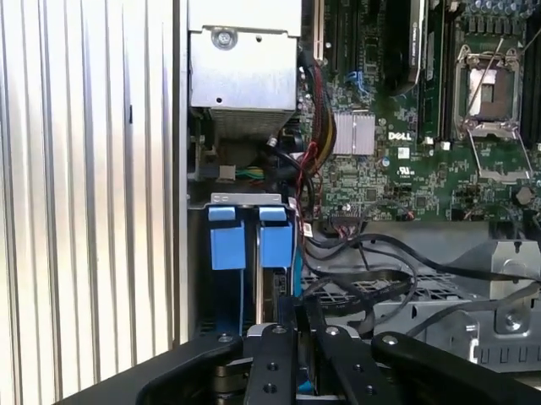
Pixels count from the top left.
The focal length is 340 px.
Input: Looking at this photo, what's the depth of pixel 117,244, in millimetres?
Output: 348 millimetres.
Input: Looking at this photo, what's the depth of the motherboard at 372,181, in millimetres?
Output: 360 millimetres.
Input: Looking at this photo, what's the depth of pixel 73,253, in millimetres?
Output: 342 millimetres.
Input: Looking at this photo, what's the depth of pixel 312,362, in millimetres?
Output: 108 millimetres.
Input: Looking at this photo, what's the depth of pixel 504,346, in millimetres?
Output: 301 millimetres.
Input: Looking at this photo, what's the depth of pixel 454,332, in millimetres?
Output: 251 millimetres.
